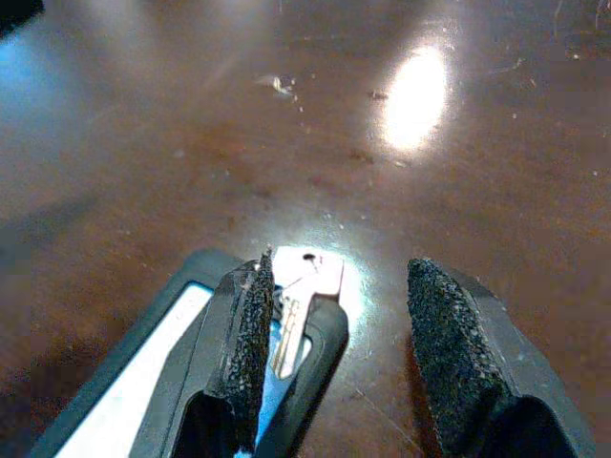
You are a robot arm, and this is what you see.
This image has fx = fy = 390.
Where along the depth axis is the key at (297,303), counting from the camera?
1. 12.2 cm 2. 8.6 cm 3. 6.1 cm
1
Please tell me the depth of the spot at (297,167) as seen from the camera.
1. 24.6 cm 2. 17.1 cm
2
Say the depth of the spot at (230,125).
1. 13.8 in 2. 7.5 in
2
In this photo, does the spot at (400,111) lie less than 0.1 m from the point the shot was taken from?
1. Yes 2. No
2
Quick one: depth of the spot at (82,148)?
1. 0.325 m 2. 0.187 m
2
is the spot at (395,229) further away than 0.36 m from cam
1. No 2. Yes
1
